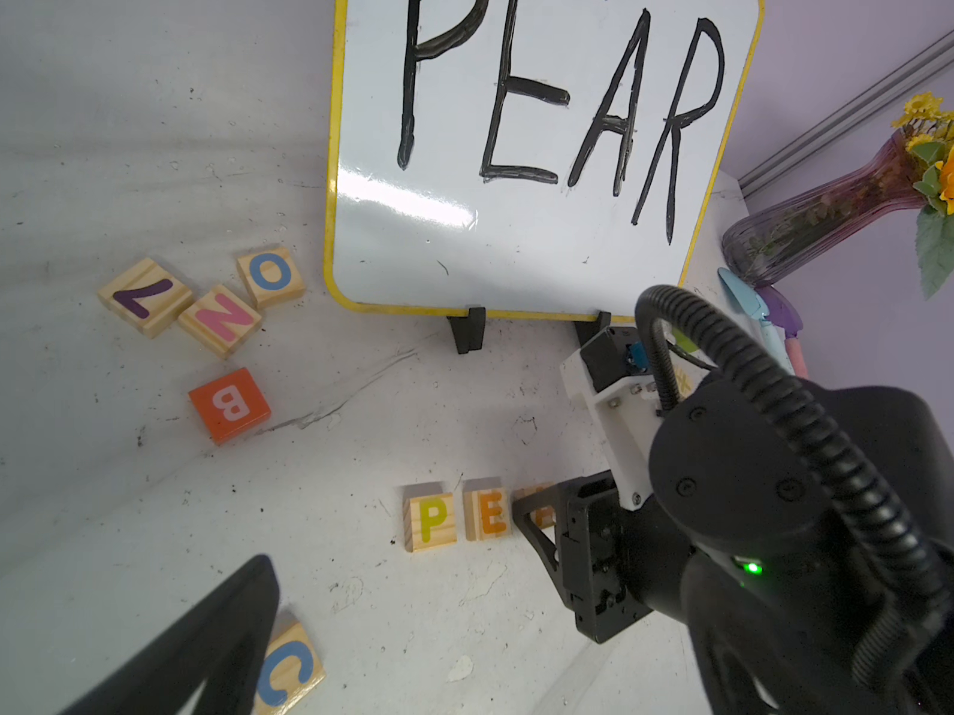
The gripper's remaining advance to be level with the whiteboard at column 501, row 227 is 24.5 cm.
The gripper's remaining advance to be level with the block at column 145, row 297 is 14.3 cm.
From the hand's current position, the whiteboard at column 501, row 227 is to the right.
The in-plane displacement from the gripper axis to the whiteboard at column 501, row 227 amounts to 1.2 cm right and 2.9 cm up.
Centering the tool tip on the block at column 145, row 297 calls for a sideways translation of 18.2 cm left.
